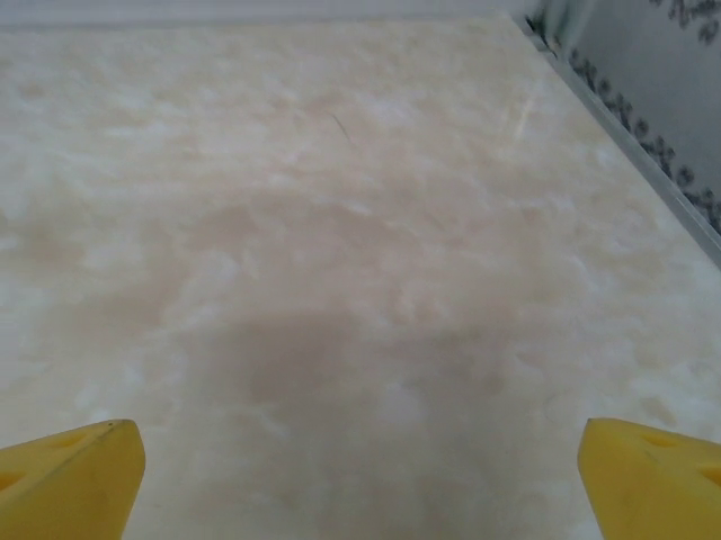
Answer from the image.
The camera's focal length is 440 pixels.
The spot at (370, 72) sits 12.7 inches from the camera.
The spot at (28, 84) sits 11.3 inches from the camera.
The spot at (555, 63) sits 13.9 inches from the camera.
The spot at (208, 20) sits 14.0 inches from the camera.
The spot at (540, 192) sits 10.1 inches from the camera.
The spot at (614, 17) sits 14.7 inches from the camera.
